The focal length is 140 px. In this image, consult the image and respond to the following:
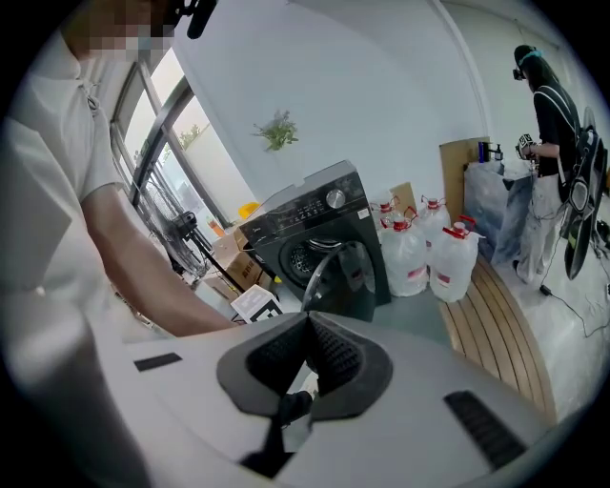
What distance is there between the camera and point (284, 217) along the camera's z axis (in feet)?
1.866

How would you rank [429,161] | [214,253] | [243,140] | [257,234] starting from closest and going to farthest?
[257,234], [429,161], [243,140], [214,253]

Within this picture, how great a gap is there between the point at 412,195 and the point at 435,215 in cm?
36.7

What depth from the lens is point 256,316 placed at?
0.685 feet

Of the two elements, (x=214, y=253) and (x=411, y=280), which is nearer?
(x=411, y=280)

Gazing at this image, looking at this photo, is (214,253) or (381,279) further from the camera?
(214,253)

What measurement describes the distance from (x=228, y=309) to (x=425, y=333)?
76.69 inches

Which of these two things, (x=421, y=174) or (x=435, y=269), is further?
(x=421, y=174)

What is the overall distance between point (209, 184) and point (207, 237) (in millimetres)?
1032

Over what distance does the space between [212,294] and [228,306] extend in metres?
0.691

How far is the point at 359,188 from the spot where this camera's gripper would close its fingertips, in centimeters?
46.9

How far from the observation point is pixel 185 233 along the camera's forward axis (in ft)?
2.788

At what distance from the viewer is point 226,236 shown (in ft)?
5.250

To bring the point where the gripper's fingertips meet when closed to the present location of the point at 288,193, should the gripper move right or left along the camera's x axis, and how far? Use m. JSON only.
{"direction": "left", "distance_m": 0.091}

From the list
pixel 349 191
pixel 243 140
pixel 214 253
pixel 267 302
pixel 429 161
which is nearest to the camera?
pixel 267 302

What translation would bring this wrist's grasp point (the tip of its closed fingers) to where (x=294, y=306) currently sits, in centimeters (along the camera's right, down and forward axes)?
(-10.7, 49.1, 109.7)

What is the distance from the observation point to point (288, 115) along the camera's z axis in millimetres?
532

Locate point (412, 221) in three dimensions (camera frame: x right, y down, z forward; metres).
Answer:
(0.514, -0.112, 0.618)

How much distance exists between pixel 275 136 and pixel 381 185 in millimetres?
909

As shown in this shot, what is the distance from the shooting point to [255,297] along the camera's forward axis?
9.20 inches

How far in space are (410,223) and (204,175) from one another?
2.321m

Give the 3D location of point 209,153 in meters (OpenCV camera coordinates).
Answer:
(-1.239, -1.135, 1.425)

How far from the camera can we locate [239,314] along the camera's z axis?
0.208 m

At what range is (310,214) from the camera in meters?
0.540

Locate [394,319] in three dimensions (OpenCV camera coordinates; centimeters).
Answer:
(52.3, 45.9, 74.3)

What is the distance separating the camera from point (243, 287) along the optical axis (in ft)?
4.822

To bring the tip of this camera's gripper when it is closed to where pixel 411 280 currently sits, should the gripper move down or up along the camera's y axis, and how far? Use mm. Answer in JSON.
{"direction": "down", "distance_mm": 155}
